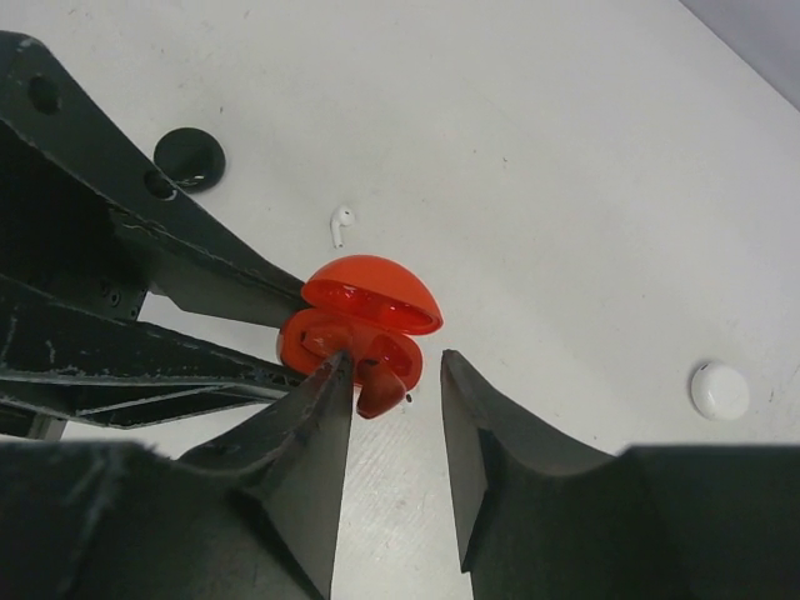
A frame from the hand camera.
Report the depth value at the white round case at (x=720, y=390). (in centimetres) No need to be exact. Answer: 40 centimetres
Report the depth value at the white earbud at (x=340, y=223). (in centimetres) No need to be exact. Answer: 38 centimetres
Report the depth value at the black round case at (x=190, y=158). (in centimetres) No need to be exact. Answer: 35 centimetres
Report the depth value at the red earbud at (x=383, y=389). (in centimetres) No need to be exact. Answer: 16 centimetres
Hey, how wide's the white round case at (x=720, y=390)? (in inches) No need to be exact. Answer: 2 inches
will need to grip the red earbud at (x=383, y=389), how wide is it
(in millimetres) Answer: 15 millimetres
